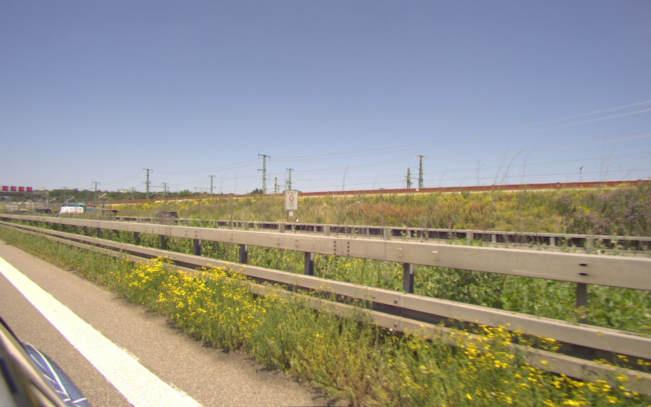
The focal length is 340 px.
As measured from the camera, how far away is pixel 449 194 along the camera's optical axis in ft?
109

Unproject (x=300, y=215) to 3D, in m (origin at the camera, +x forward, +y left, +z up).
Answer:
(37.74, 2.17, -1.47)

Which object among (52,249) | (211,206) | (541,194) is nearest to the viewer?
(52,249)

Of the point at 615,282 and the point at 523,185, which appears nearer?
the point at 615,282

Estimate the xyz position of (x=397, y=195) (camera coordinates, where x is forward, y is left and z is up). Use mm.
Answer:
(37697, -8587, 764)

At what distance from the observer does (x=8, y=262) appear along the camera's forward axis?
9520mm

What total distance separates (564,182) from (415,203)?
12065 mm

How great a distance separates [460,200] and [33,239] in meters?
29.4

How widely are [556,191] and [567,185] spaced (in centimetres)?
165

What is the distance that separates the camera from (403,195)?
37202mm

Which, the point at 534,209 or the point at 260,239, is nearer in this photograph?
the point at 260,239

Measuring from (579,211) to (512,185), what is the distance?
30.1 ft

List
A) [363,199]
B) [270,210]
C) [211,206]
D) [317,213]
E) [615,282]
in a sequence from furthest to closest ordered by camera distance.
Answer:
[211,206], [270,210], [363,199], [317,213], [615,282]

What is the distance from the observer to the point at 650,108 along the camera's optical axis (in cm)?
3421

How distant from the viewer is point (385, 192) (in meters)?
38.9

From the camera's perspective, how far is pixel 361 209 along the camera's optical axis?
3244 centimetres

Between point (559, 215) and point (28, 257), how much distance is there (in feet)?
89.5

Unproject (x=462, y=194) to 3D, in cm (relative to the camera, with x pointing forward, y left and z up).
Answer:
(3157, -1322, 73)

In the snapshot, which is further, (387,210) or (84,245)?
(387,210)

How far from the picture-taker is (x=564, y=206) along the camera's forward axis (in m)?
22.5

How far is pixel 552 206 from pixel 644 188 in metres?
6.60

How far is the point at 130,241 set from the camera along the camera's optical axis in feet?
23.1

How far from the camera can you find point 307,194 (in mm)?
47152
